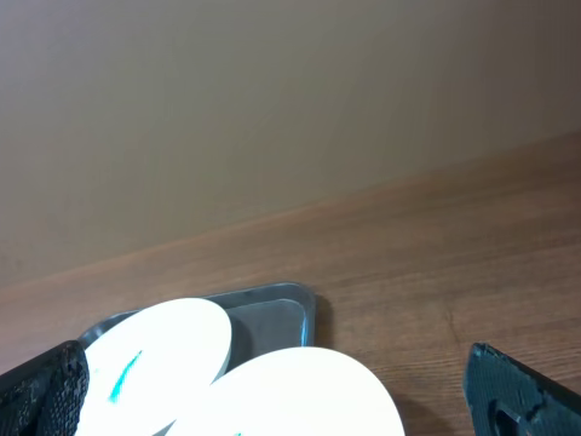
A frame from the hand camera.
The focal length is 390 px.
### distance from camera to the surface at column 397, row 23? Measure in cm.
The depth of the surface at column 397, row 23 is 51.2 cm.

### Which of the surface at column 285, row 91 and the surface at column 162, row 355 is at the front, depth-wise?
Of the surface at column 285, row 91 and the surface at column 162, row 355, the one in front from the camera's view is the surface at column 162, row 355.

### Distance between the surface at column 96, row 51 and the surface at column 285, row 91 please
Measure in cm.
From the surface at column 96, row 51 to the surface at column 285, row 91 it is 27.0 cm.

